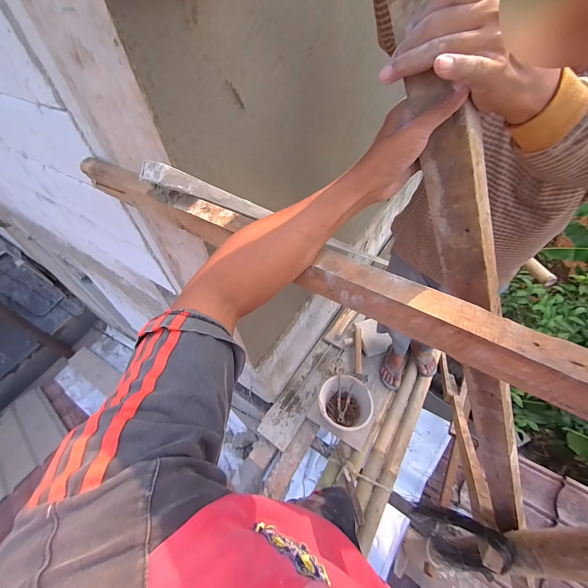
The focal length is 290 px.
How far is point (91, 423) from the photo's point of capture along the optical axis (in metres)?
0.199

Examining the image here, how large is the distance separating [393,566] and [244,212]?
6.378 ft

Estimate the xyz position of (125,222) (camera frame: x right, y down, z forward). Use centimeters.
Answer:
(-48.5, -20.7, 83.1)

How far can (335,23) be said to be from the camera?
67.8 cm

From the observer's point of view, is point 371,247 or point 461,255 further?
point 371,247

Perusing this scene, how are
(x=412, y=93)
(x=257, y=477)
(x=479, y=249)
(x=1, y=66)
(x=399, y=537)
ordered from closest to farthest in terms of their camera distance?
(x=412, y=93)
(x=479, y=249)
(x=1, y=66)
(x=399, y=537)
(x=257, y=477)

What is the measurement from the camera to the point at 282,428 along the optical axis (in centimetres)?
145.1

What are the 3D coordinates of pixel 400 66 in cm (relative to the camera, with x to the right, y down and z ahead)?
(10.4, -22.2, 28.2)

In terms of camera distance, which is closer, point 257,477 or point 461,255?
point 461,255

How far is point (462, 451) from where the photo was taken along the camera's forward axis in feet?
4.058

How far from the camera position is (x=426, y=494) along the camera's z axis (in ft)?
5.505

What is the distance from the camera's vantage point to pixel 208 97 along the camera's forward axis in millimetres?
493

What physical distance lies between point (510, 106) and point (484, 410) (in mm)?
521

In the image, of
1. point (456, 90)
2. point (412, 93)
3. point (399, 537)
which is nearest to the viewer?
point (456, 90)

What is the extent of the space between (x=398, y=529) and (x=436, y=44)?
202.3cm

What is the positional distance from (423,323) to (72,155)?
0.905 meters

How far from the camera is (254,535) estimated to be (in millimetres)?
228

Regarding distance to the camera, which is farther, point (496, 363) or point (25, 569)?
point (496, 363)

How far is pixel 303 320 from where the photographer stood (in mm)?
1319

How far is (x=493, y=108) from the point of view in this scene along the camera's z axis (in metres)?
0.305

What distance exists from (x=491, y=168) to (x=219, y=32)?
2.056 feet

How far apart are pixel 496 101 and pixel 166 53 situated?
429mm

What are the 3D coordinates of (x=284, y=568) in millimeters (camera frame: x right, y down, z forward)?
(-7, 197, 207)
